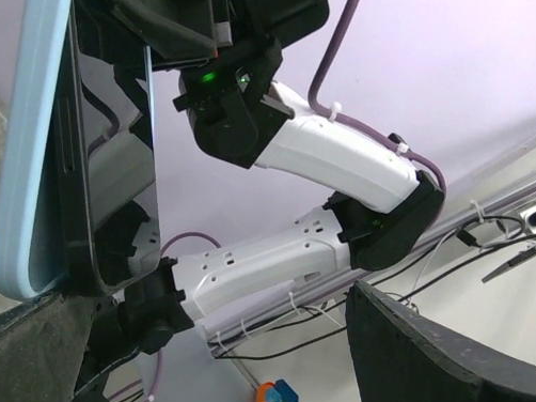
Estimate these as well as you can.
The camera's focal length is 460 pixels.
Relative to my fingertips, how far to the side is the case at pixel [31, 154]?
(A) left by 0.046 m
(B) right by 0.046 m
A
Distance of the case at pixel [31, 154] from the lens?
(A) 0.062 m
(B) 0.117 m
B
